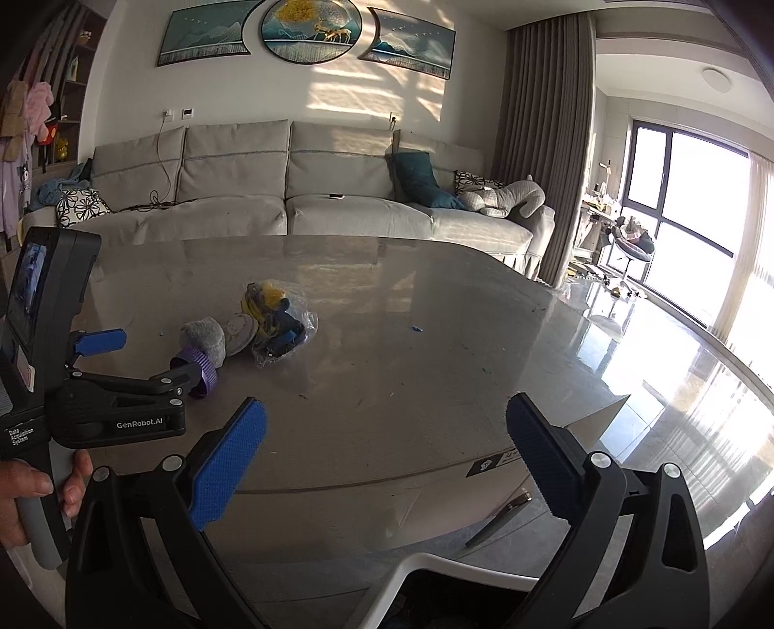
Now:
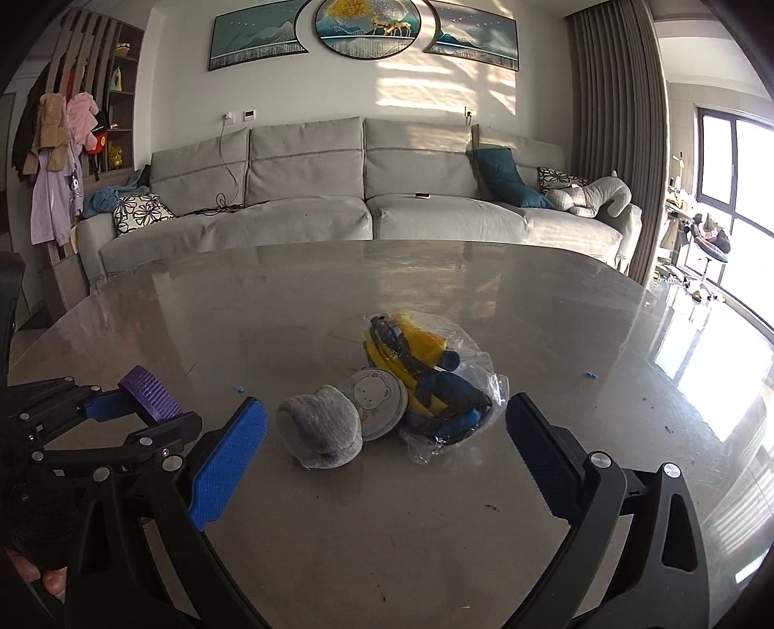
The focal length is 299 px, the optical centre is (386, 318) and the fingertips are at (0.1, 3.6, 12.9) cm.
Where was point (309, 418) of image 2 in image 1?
[194, 331]
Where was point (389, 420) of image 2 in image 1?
[243, 340]
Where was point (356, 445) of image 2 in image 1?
[219, 348]
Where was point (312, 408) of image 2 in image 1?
[197, 326]
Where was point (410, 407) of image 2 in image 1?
[258, 333]
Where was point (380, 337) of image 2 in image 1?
[250, 296]
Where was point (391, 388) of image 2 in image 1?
[247, 322]
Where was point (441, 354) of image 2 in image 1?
[280, 301]
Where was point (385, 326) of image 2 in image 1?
[255, 290]
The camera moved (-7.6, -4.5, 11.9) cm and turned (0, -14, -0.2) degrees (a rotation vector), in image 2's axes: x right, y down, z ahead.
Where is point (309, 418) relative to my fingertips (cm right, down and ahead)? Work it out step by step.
Same point in image 1: (194, 331)
Lens distortion: significant, but it mostly cancels in the depth
With the camera's turn undone = (194, 331) rotated by (0, 14, 0.2) degrees = (285, 329)
Disparity in y = 329 - 418 = -89 px
Pixels from centre = 329 - 318 = 11 px
Depth = (focal length * move down - pixels from centre * move ahead) / disparity = (299 * (-4.5) - 11 * 11.9) / (-89) = (-1345.5 - 130.9) / (-89) = -1476.4 / (-89) = 16.6 cm
Right of the camera: about -4.6 cm
Down from the camera: about 5.9 cm
Offset = (right, down, depth) - fingertips = (-4.6, 5.9, 16.6) - (0.1, 3.6, 12.9) = (-4.7, 2.3, 3.7) cm
Between the fingers? no
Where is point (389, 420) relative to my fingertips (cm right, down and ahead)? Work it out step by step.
Same point in image 1: (243, 340)
Lens distortion: small
With the camera's turn undone = (243, 340) rotated by (0, 14, 0.2) degrees = (325, 338)
Disparity in y = 338 - 420 = -82 px
Pixels from centre = 338 - 318 = 20 px
Depth = (focal length * move down - pixels from centre * move ahead) / disparity = (299 * (-4.5) - 20 * 11.9) / (-82) = (-1345.5 - 238) / (-82) = -1583.5 / (-82) = 19.3 cm
Right of the camera: about 0.2 cm
Down from the camera: about 6.9 cm
Offset = (right, down, depth) - fingertips = (0.2, 6.9, 19.3) - (0.1, 3.6, 12.9) = (0.1, 3.3, 6.4) cm
Between the fingers? no
